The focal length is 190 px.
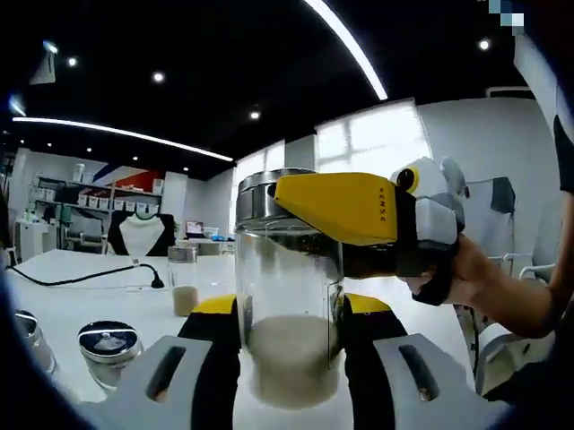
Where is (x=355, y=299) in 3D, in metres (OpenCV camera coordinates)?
(0.035, 0.049, 0.094)

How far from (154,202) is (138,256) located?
13.865 ft

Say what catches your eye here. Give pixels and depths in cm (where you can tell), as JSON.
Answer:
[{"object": "small glass shaker", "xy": [184, 287]}, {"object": "black cable", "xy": [90, 278]}, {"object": "white table", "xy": [81, 305]}, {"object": "seasoning bottle", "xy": [287, 269], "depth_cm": 7.7}]

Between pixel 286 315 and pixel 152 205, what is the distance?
5.157 metres

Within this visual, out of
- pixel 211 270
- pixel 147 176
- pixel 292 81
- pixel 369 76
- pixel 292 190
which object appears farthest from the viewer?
pixel 147 176

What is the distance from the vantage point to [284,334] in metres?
0.072

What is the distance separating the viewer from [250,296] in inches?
3.14

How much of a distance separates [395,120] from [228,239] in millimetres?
3450

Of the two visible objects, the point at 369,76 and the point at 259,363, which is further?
the point at 369,76

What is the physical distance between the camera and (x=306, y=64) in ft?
6.052

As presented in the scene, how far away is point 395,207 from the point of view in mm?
65

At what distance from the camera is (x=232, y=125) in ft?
10.601

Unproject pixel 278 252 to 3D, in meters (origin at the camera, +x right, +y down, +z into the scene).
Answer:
(-0.006, 0.016, 0.078)

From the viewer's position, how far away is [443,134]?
5.233ft

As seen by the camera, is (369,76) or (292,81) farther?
(292,81)

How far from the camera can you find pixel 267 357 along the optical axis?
0.072 m

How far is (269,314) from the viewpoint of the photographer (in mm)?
74

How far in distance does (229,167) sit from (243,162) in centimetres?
58.7
